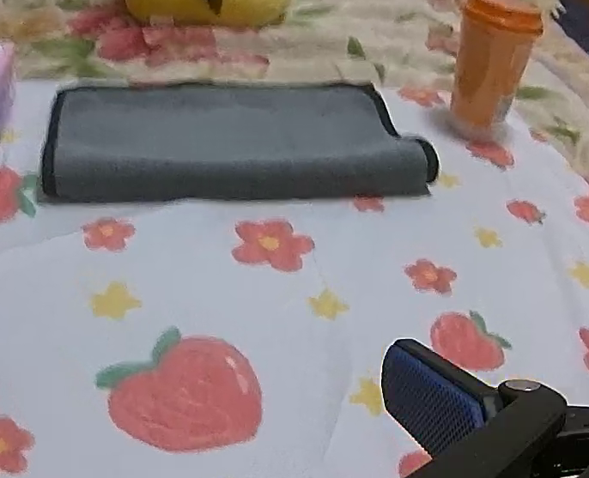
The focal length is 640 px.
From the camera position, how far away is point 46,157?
41.7cm

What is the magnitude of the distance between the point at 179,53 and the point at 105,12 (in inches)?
7.50

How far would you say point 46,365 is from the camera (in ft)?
1.012

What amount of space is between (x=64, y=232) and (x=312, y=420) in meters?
0.206

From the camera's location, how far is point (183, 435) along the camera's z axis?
0.292 metres

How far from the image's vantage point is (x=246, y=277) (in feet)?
1.290

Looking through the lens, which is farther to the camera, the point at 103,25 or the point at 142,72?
the point at 103,25

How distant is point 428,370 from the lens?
0.414 ft

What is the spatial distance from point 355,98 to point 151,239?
28.8 centimetres

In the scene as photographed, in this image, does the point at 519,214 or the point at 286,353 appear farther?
the point at 519,214

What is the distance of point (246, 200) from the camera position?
0.461 metres

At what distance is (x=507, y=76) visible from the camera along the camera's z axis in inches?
22.12

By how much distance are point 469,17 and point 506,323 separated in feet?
0.981

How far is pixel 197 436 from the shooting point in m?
0.292

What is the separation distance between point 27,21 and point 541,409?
2.825 feet

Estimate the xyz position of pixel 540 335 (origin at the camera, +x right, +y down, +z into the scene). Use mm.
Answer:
(159, 62, 386)

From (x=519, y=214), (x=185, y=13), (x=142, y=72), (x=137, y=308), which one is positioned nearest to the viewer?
(x=137, y=308)

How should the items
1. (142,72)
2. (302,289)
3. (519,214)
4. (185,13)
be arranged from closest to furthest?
1. (302,289)
2. (519,214)
3. (142,72)
4. (185,13)

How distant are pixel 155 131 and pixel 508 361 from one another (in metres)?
0.320

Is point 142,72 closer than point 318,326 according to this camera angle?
No

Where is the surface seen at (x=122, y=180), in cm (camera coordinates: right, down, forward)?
(-11.9, -4.0, 43.2)

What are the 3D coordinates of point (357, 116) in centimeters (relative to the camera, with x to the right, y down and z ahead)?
(6.0, -11.1, 58.0)

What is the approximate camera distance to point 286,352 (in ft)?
1.139
